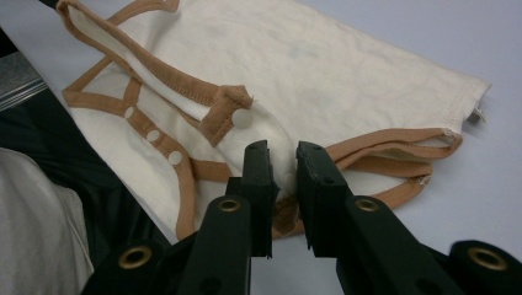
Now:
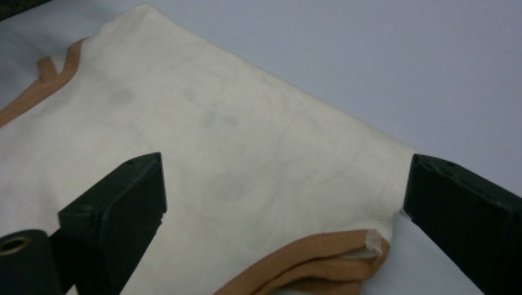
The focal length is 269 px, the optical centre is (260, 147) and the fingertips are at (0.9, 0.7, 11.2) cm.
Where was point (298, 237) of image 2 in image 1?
[381, 129]
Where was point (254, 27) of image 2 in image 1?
out of view
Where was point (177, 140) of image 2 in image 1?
[269, 64]
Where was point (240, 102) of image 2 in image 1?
[319, 42]
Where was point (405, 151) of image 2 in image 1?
[470, 78]
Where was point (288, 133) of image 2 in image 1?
[364, 65]
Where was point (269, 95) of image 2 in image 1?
[343, 38]
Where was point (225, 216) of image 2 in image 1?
[317, 114]
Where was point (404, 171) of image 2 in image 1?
[471, 90]
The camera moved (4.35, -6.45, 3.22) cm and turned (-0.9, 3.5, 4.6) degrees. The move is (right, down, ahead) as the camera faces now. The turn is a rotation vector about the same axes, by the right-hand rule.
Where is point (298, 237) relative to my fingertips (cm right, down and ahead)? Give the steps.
Match in image 1: (381, 129)
Lens distortion: small
With the camera's turn undone = (381, 129) rotated by (0.9, -3.5, -4.6) degrees = (360, 116)
Parallax in y = 116 - 237 = -121 px
Pixels from centre = 116 - 147 = -31 px
Depth = (focal length * move down - pixels from centre * move ahead) / parallax = (269 * (-6.45) - (-31) * 3.22) / (-121) = (-1735.05 - (-99.82)) / (-121) = -1635.23 / (-121) = 13.5 cm
Right of the camera = (x - centre x) * depth / focal length = (298 - 260) * 13.5 / 269 = 1.9 cm
Down from the camera = (y - centre y) * depth / focal length = (237 - 147) * 13.5 / 269 = 4.5 cm
Offset = (right, down, depth) - fingertips = (1.9, 4.5, 13.5) - (0.9, 0.7, 11.2) = (1.0, 3.8, 2.3) cm
Would closing now pinch that exact spot? no
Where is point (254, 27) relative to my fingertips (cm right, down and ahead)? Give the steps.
Match in image 1: out of view, so can't triangulate
Depth ~ 25.9 cm
Right of the camera = (x - centre x) * depth / focal length = (254 - 260) * 25.9 / 269 = -0.6 cm
Down from the camera = (y - centre y) * depth / focal length = (27 - 147) * 25.9 / 269 = -11.6 cm
Offset = (right, down, depth) - fingertips = (-0.6, -11.6, 25.9) - (0.9, 0.7, 11.2) = (-1.5, -12.3, 14.7) cm
Would closing now pinch that exact spot? no
